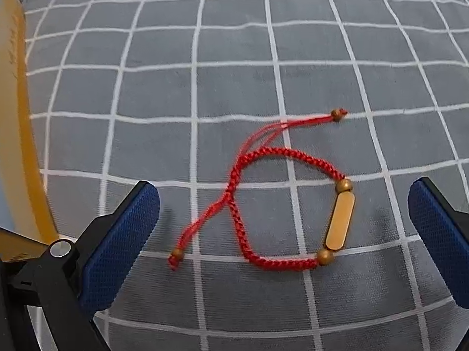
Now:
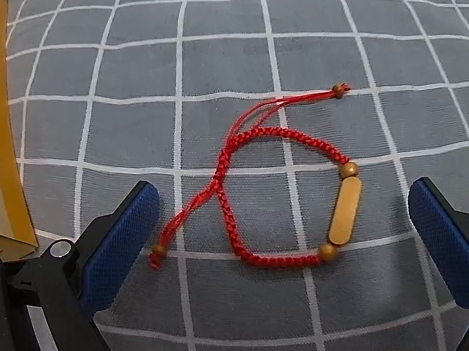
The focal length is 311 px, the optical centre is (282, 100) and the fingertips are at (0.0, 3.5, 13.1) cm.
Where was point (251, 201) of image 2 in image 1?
[259, 212]
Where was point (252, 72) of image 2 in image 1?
[260, 97]
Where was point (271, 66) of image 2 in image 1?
[277, 91]
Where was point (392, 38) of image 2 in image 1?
[387, 65]
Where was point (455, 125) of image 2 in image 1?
[442, 145]
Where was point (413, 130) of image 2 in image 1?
[403, 150]
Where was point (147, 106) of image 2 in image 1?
[165, 125]
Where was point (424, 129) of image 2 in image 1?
[414, 149]
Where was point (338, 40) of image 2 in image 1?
[337, 67]
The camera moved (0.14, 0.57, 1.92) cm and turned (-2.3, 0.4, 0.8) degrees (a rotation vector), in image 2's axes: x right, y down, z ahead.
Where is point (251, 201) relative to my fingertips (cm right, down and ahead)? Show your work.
In image 1: (259, 212)
Lens distortion: small
With the camera's turn undone = (259, 212) rotated by (2.3, -0.4, -0.8) degrees = (259, 198)
Shift in x = 259 − 251 = 8 px, too small to triangulate
Depth ≈ 12.4 cm
Right of the camera ≈ -1.3 cm
Down from the camera ≈ 4.2 cm
Offset = (right, down, depth) − fingertips = (-1.3, 4.2, 12.4) − (0.0, 3.5, 13.1) = (-1.3, 0.7, -0.7) cm
Would the fingertips close on that exact spot? yes
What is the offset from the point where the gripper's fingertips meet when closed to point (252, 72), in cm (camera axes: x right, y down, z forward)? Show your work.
In image 1: (260, 97)
Lens distortion: small
With the camera's turn undone = (260, 97) rotated by (2.3, -0.4, -0.8) degrees = (258, 85)
Shift in y = 85 − 72 = 13 px
Pixels from centre = 85 − 100 = -15 px
Depth = (focal length × move down − pixels from centre × move ahead) / shift = (311 × 0.57 − (-15) × 1.92) / 13 = (177.27 − (-28.8)) / 13 = 206.07 / 13 = 15.9 cm
Right of the camera = (x − centre x) × depth / focal length = (252 − 282) × 15.9 / 311 = -1.5 cm
Down from the camera = (y − centre y) × depth / focal length = (72 − 100) × 15.9 / 311 = -1.4 cm
Offset = (right, down, depth) − fingertips = (-1.5, -1.4, 15.9) − (0.0, 3.5, 13.1) = (-1.5, -4.9, 2.8) cm
Would the fingertips close on that exact spot? no
